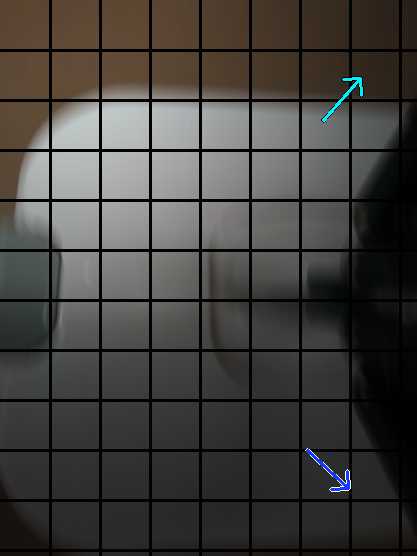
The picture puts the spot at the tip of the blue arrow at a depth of 7 inches.
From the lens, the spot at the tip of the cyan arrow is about 16 inches away.
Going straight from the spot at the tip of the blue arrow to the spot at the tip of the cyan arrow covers 18 inches.
